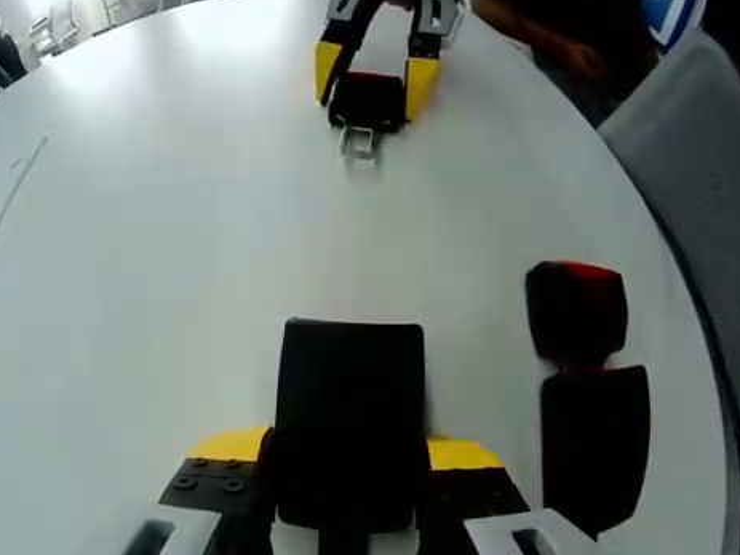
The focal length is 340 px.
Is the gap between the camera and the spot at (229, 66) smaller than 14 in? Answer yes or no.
Yes.
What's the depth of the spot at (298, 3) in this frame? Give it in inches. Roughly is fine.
Around 15 in.
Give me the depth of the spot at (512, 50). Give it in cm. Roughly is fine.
I'd say 33 cm.
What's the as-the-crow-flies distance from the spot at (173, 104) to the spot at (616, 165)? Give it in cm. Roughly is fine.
Approximately 39 cm.
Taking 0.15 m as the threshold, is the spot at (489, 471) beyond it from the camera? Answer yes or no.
No.
